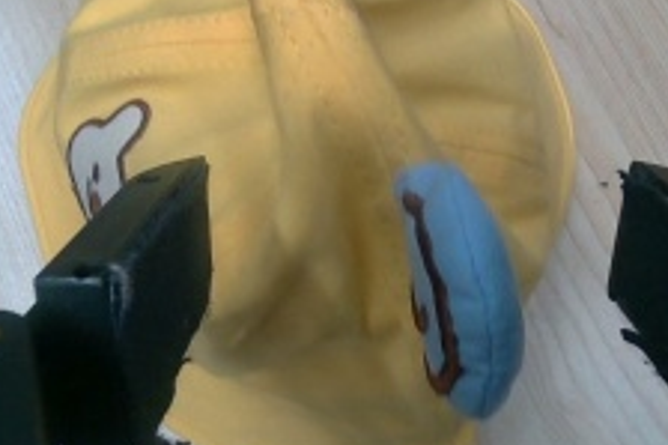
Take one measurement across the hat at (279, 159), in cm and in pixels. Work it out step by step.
Real size ≈ 18.8 cm
Edge pixels: (36, 85), (553, 242)
Size in the image = √((553 − 36)² + (242 − 85)²) = 540 px
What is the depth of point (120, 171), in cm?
15.8
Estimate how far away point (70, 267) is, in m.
0.07
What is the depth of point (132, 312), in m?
0.07
